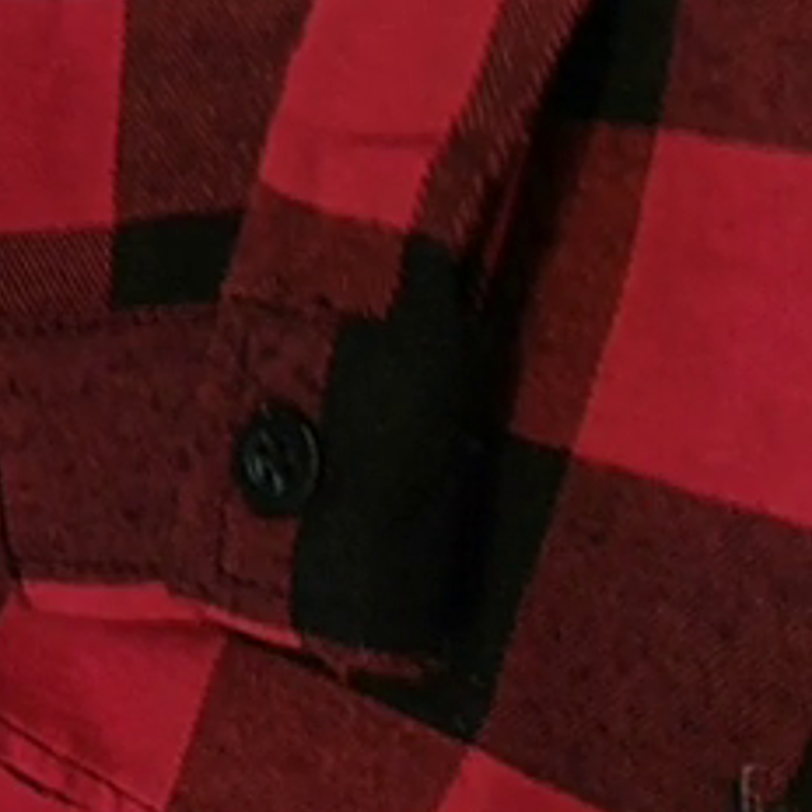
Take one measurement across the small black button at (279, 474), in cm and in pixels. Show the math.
Real span ≈ 1.2 cm
Edges: (267, 410), (287, 513)
Span in pixels = √((287 − 267)² + (513 − 410)²) = 105 px
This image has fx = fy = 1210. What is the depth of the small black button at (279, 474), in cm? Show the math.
Distance from the camera = focal length × real span / span in pixels = 1210 × 1.2 / 105 = 13.8 cm
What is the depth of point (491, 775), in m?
0.136
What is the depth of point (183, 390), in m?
0.152
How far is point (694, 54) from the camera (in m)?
0.133
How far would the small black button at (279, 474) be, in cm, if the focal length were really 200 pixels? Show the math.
Distance from the camera = focal length × real span / span in pixels = 200 × 1.2 / 105 = 2.3 cm
